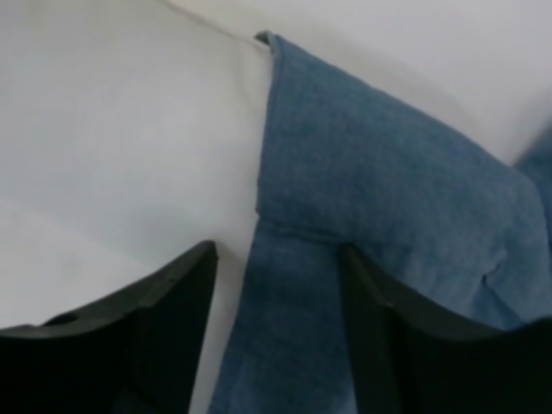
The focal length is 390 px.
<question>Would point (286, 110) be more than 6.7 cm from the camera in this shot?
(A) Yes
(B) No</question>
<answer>A</answer>
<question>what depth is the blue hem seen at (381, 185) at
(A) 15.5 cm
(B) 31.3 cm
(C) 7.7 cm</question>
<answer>A</answer>
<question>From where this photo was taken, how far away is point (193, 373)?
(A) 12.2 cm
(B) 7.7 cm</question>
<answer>A</answer>
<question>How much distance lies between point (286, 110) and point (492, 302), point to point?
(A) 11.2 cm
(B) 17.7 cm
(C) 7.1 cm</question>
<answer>B</answer>
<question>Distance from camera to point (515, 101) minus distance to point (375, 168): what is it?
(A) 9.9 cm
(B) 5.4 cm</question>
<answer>A</answer>
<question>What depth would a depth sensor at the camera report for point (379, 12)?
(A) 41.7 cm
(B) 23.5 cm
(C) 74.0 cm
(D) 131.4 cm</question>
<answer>B</answer>
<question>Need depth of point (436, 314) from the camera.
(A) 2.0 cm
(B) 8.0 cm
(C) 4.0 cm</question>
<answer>B</answer>
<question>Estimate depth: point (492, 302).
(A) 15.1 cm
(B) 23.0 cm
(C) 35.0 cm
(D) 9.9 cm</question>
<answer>B</answer>
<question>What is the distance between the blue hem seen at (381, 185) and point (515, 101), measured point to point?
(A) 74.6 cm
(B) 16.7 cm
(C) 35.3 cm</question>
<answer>B</answer>
